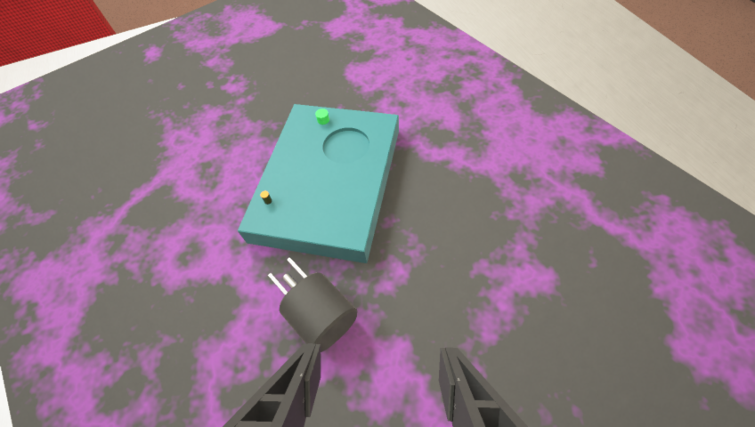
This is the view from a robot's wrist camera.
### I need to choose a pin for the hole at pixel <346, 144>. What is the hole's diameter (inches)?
1.2

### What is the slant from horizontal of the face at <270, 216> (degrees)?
0

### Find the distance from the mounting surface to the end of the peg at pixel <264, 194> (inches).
0.3

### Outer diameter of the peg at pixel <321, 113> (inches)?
0.3

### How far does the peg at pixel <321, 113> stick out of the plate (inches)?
0.3

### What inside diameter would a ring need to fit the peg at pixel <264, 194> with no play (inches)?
0.2

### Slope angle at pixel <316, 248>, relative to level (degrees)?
90

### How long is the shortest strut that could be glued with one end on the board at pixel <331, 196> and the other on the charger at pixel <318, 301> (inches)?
0.5

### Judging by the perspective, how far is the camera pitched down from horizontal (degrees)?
58

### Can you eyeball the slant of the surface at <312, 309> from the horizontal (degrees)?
3

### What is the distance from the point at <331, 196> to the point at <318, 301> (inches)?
2.8

